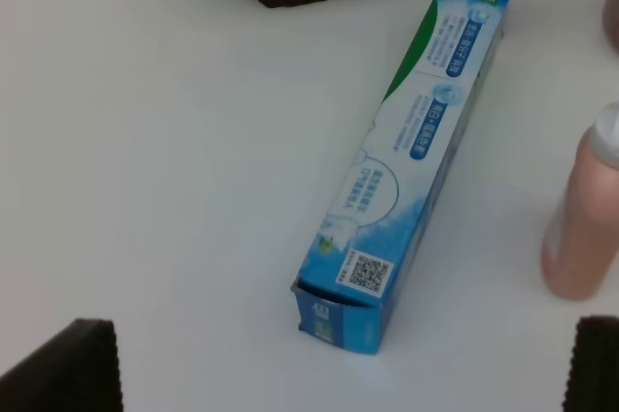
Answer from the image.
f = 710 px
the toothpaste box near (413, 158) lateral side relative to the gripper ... Right.
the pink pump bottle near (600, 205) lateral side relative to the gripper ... Right.
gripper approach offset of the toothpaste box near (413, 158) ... 22.1 cm.
